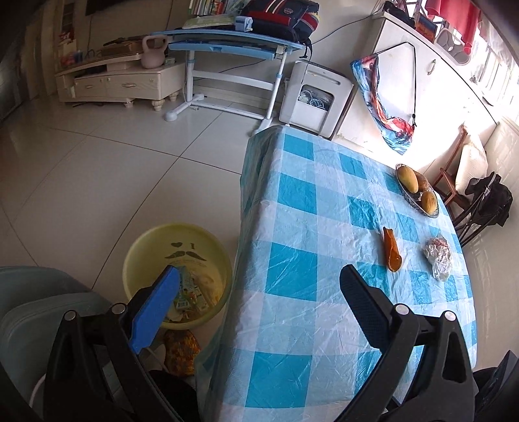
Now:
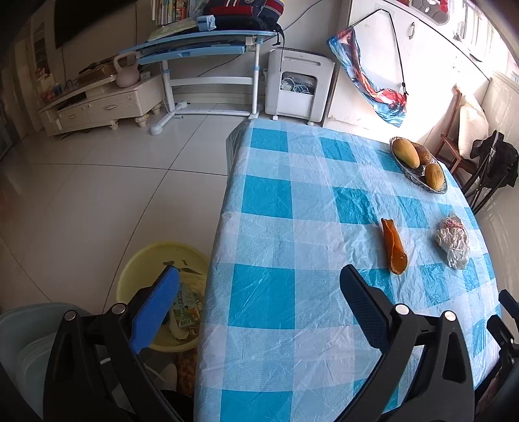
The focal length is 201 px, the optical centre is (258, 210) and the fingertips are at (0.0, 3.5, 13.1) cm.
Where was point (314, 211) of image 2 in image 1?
[332, 212]
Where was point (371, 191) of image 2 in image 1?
[376, 205]
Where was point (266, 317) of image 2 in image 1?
[294, 289]
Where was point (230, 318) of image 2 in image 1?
[267, 287]
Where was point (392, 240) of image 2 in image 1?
[391, 245]
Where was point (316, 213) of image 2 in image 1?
[334, 214]
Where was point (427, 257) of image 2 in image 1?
[415, 265]
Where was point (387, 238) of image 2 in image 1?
[386, 242]
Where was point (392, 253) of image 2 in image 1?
[390, 254]
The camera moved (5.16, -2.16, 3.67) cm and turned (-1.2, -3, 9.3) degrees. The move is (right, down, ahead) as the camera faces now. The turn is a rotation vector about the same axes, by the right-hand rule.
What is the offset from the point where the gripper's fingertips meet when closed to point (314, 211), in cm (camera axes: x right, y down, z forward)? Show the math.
In image 1: (332, 212)
Lens distortion: too large to triangulate
Estimated depth ≈ 21.9 cm
Right of the camera ≈ 6.3 cm
Down from the camera ≈ 0.1 cm
Offset = (right, down, depth) - fingertips = (6.3, 0.1, 21.9) - (0.0, 3.5, 13.1) = (6.3, -3.4, 8.8) cm
If I closed now, would that point be between the fingertips? no
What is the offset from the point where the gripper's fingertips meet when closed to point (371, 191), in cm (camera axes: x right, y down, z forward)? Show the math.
In image 1: (376, 205)
Lens distortion: too large to triangulate
Estimated depth ≈ 24.7 cm
Right of the camera ≈ 15.7 cm
Down from the camera ≈ -2.6 cm
Offset = (right, down, depth) - fingertips = (15.7, -2.6, 24.7) - (0.0, 3.5, 13.1) = (15.7, -6.1, 11.6) cm
If I closed now, would that point be between the fingertips? no
